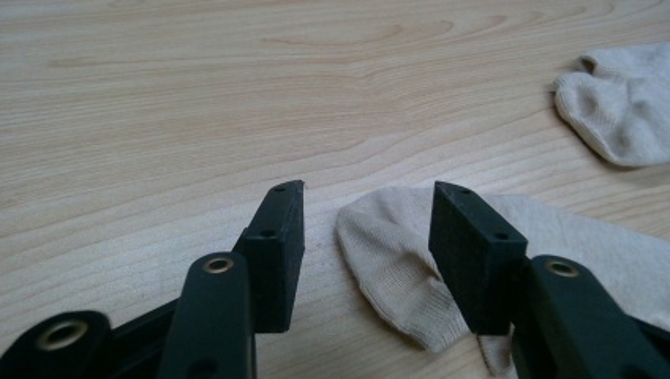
The estimated distance from the crumpled sock located at 624,103 to the flat sock located at 395,261 is 17 cm.
Of the two, the flat sock located at 395,261 and the crumpled sock located at 624,103, the one nearest the camera is the flat sock.
The camera sees point 522,308 at a depth of 7 cm.
The estimated depth of point 446,155 from the camera is 18 cm.
